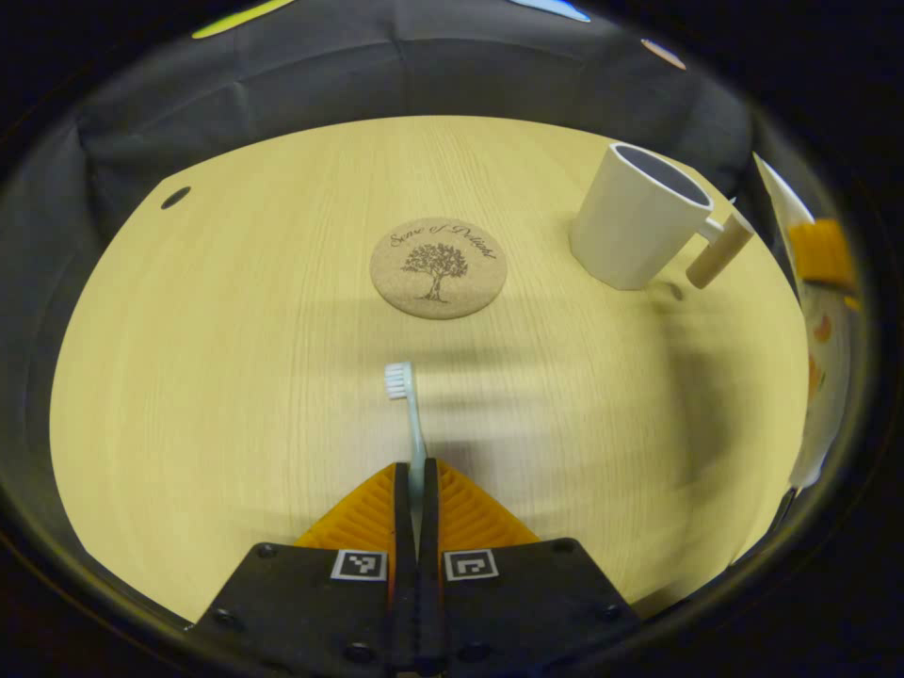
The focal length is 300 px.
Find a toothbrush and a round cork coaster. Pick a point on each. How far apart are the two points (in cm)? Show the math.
Toothbrush: pixel (399, 373), depth ≈ 15.9 cm
Round cork coaster: pixel (437, 290), depth ≈ 17.7 cm
Gap across the image ≈ 5.9 cm
Depth gap = 17.7 - 15.9 = 1.8 cm
Distance = √(gap across the image² + depth gap²) = √(5.9² + 1.8²) = 6.2 cm
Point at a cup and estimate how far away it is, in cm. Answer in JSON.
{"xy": [646, 205], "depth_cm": 11.2}
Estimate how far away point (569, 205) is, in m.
0.216
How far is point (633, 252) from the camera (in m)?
0.147
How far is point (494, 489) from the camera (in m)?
0.137
